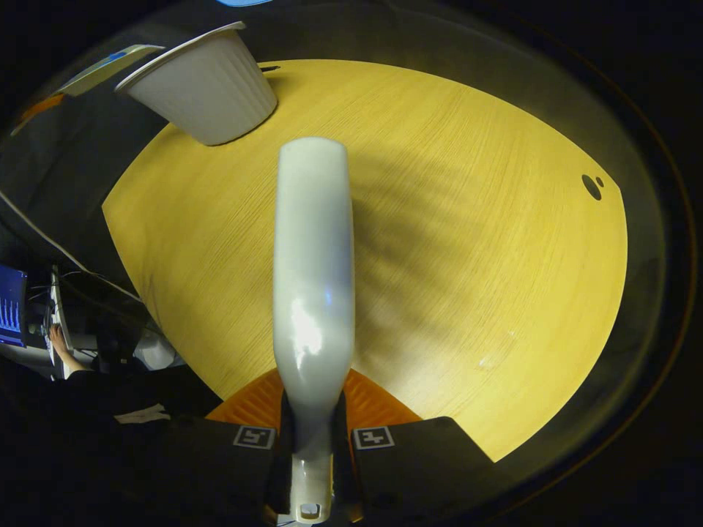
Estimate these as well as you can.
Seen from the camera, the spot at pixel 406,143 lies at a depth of twenty-one centimetres.
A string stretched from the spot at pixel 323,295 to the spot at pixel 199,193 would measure twenty-six centimetres.
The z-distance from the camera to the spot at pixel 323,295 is nine centimetres.
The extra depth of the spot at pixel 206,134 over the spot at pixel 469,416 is six centimetres.
